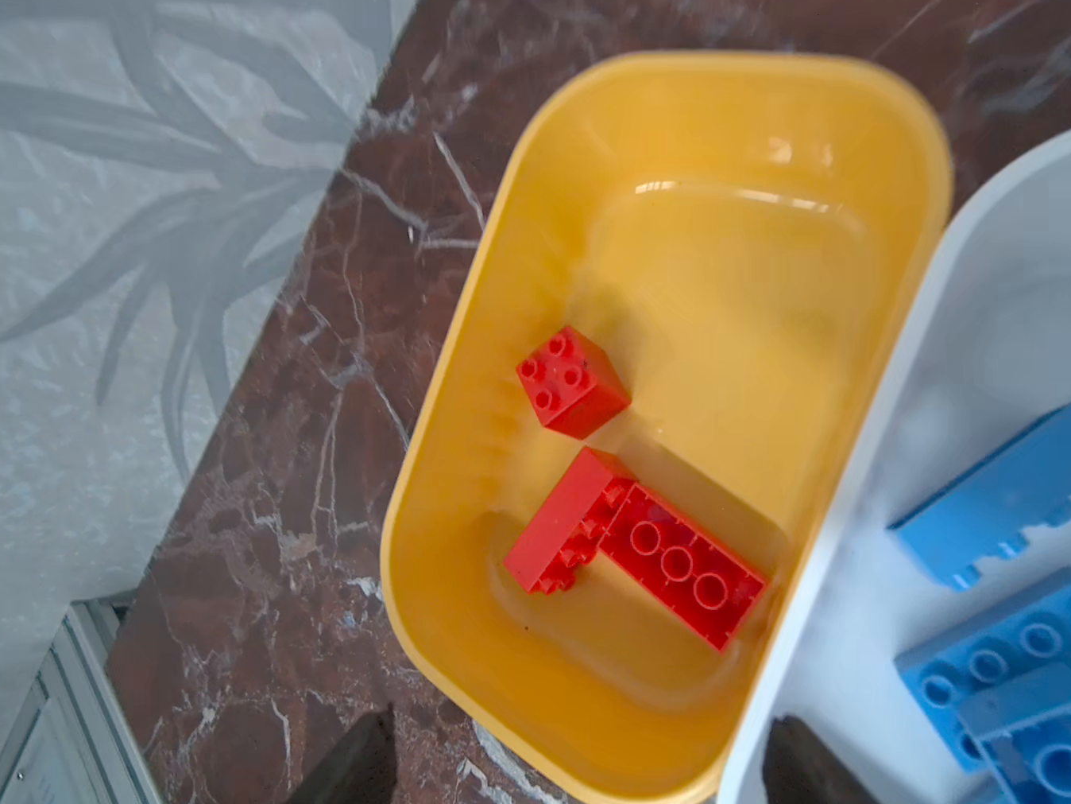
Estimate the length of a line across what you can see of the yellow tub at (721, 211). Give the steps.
Actual size ≈ 24.5 cm
Edges: (505, 742), (782, 55)
Apparent size = √((782 - 505)² + (742 - 55)²) = 741 px
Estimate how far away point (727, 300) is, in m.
0.24
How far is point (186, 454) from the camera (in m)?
0.49
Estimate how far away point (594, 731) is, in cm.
20.9
